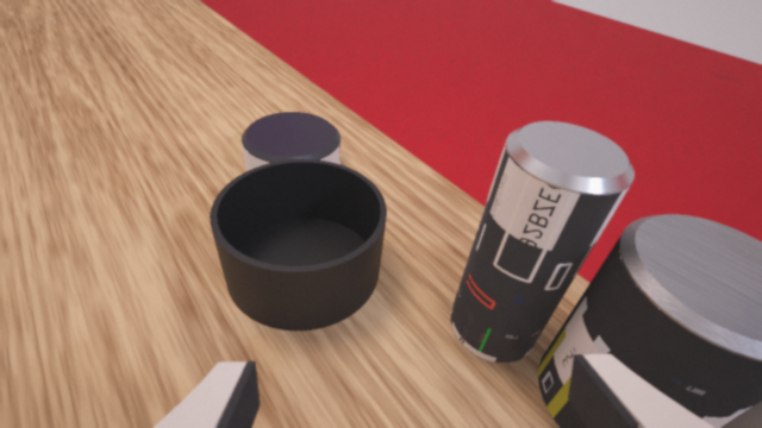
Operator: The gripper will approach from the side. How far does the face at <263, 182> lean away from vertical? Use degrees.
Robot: 0 degrees
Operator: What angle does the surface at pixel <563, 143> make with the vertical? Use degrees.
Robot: 90 degrees
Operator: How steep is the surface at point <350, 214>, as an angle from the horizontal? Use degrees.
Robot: 89 degrees
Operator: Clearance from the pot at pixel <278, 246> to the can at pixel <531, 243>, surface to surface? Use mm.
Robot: 52 millimeters
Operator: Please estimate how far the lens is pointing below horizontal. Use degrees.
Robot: 41 degrees
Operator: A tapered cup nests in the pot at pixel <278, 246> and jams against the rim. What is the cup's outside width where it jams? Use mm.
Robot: 98 millimeters
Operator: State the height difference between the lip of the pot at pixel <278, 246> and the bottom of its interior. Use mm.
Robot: 52 millimeters
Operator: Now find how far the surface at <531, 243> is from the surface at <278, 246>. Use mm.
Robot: 183 millimeters
